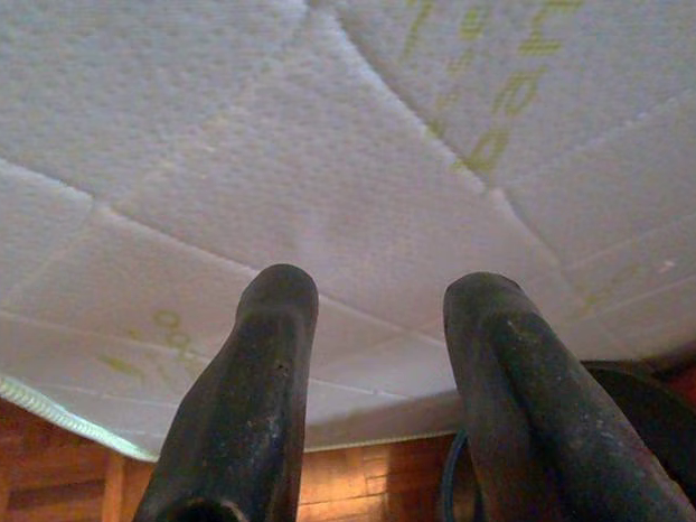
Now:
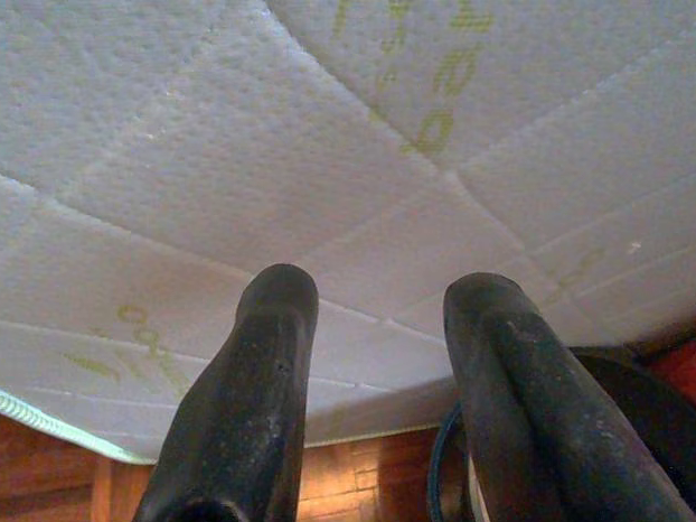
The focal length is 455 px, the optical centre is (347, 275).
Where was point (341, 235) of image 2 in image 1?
[382, 248]
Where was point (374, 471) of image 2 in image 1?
[385, 476]
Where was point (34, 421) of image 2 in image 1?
[57, 418]
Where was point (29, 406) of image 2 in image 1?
[55, 403]
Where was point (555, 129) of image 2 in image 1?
[606, 150]
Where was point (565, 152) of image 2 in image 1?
[613, 173]
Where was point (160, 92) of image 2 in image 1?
[225, 106]
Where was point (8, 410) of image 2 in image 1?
[34, 407]
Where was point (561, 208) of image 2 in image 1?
[600, 227]
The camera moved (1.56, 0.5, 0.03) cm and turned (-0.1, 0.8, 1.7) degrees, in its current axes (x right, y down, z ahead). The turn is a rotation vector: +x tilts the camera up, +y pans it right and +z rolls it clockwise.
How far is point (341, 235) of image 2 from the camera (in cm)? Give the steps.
In image 1: (382, 248)
Lens distortion: small
With the camera's turn undone = (382, 248) rotated by (0.1, -0.8, -1.7) degrees = (375, 246)
Disparity in x = 375 - 341 = 34 px
Pixels from centre = 375 - 347 = 28 px
Depth = (focal length * move right - pixels from centre * move ahead) / disparity = (455 * 1.56 - 28 * 0.03) / 34 = (709.8 - 0.84) / 34 = 708.96 / 34 = 20.9 cm
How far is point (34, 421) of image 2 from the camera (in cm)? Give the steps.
In image 1: (57, 418)
Lens distortion: small
With the camera's turn undone = (57, 418) rotated by (0.1, -0.8, -1.7) degrees = (53, 427)
Disparity in x = 53 - 34 = 19 px
Pixels from centre = 53 - 347 = -294 px
Depth = (focal length * move right - pixels from centre * move ahead) / disparity = (455 * 1.56 - (-294) * 0.03) / 19 = (709.8 - (-8.82)) / 19 = 718.62 / 19 = 37.8 cm
